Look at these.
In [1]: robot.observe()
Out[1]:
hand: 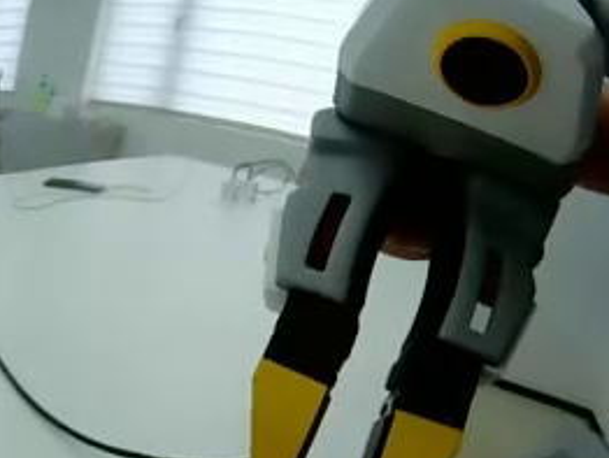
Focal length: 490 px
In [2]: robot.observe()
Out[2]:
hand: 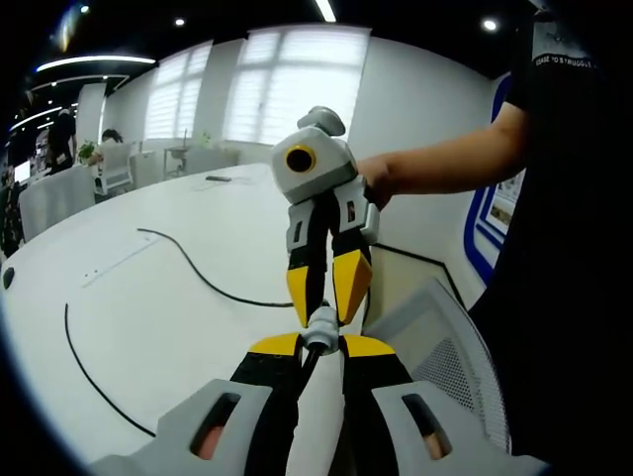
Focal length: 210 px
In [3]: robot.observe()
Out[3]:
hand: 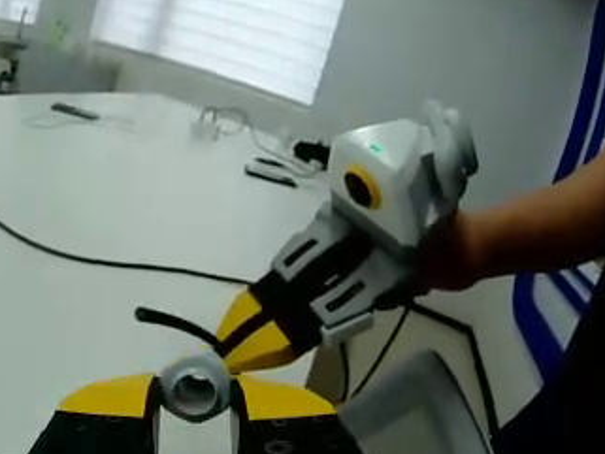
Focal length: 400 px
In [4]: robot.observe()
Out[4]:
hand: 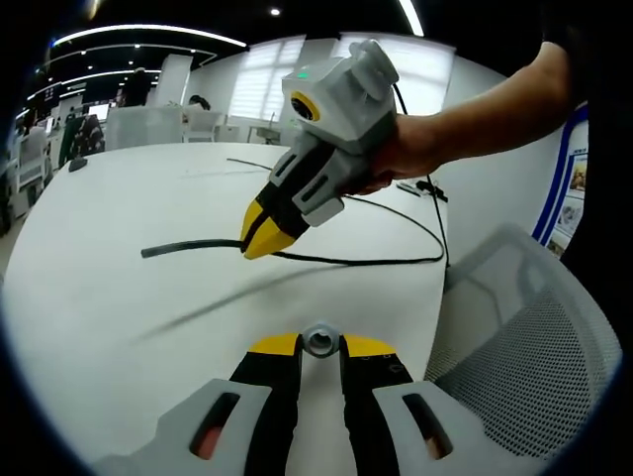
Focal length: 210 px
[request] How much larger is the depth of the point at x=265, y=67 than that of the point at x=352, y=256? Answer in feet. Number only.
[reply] 8.9
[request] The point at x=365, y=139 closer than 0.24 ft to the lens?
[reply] no
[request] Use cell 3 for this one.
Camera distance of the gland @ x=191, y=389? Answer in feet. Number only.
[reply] 0.4
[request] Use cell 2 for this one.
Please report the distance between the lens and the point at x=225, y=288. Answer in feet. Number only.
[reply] 1.3
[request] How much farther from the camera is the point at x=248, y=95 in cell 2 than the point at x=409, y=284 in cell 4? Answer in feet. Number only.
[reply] 6.4
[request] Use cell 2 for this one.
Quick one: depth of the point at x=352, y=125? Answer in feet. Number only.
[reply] 6.9
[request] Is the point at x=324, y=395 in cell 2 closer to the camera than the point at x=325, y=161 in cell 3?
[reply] yes
